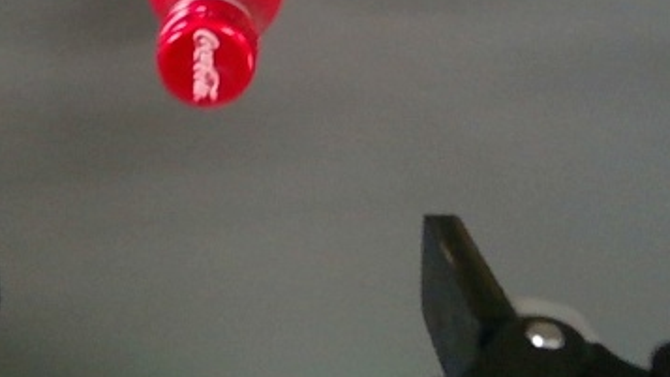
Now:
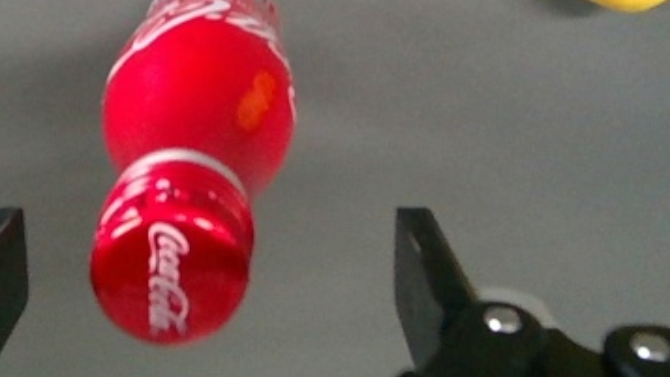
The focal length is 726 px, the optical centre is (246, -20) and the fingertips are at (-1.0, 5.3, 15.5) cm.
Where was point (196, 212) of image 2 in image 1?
[223, 24]
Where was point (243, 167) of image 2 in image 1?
[252, 8]
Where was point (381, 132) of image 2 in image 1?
[356, 10]
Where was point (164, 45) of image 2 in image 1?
out of view
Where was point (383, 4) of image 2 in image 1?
out of view
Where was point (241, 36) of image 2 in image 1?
out of view
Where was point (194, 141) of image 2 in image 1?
out of view
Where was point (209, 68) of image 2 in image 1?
out of view
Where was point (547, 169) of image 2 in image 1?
[490, 42]
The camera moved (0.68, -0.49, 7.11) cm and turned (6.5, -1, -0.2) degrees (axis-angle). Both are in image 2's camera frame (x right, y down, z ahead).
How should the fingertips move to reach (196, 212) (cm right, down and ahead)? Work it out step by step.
In image 1: (223, 24)
Lens distortion: small
Without the rotation = (223, 24) rotated by (-6.5, 1, 0.2) degrees = (235, 108)
Shift in y = 108 - 212 = -104 px
Pixels from centre = 108 - (-20) = 128 px
Depth = (focal length * move down - pixels from centre * move ahead) / shift = (726 * (-0.49) - 128 * 7.11) / (-104) = (-355.74 - 910.08) / (-104) = -1265.82 / (-104) = 12.2 cm
Right of the camera = (x - centre x) * depth / focal length = (196 - 246) * 12.2 / 726 = -0.8 cm
Down from the camera = (y - centre y) * depth / focal length = (212 - (-20)) * 12.2 / 726 = 3.9 cm
Offset = (right, down, depth) - fingertips = (-0.8, 3.9, 12.2) - (-1.0, 5.3, 15.5) = (0.2, -1.4, -3.3) cm
Between the fingers? no
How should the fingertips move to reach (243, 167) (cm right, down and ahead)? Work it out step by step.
In image 1: (252, 8)
Lens distortion: small
Without the rotation = (252, 8) rotated by (-6.5, 1, 0.2) degrees = (265, 91)
Shift in y = 91 - 167 = -76 px
Pixels from centre = 91 - (-20) = 111 px
Depth = (focal length * move down - pixels from centre * move ahead) / shift = (726 * (-0.49) - 111 * 7.11) / (-76) = (-355.74 - 789.21) / (-76) = -1144.95 / (-76) = 15.1 cm
Right of the camera = (x - centre x) * depth / focal length = (243 - 246) * 15.1 / 726 = -0.1 cm
Down from the camera = (y - centre y) * depth / focal length = (167 - (-20)) * 15.1 / 726 = 3.9 cm
Offset = (right, down, depth) - fingertips = (-0.1, 3.9, 15.1) - (-1.0, 5.3, 15.5) = (0.9, -1.4, -0.4) cm
Between the fingers? maybe
